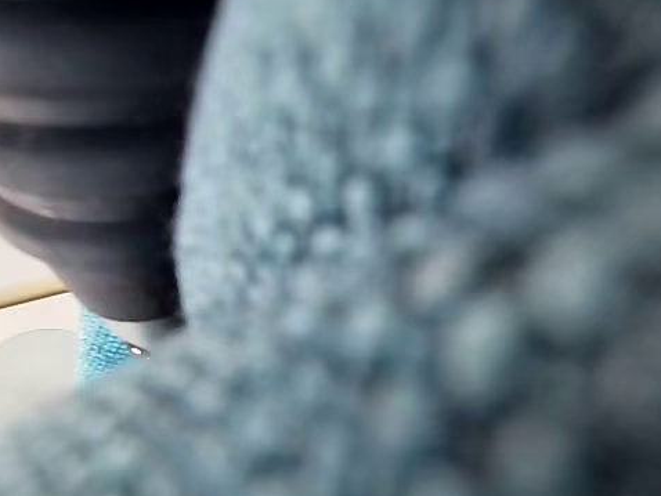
(1) Judging from the image, how far is point (184, 207) from point (412, 189), in centimetres? Answer in JSON.
Solution: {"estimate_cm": 3.7}
(2) What's the depth of point (288, 380) in this frame, in centimetres? Answer in JSON.
Solution: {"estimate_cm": 5.9}
(3) Answer this for the image: point (101, 451) closer to the camera than point (184, 207)? Answer in JSON.
Solution: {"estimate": true}
(4) In this picture, how far from the camera is point (282, 137), in centimetres? Answer in JSON.
Solution: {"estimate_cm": 7.5}
(5) Point (129, 397) is how far from the camera, in centimetres? Answer in JSON.
Solution: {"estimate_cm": 5.1}
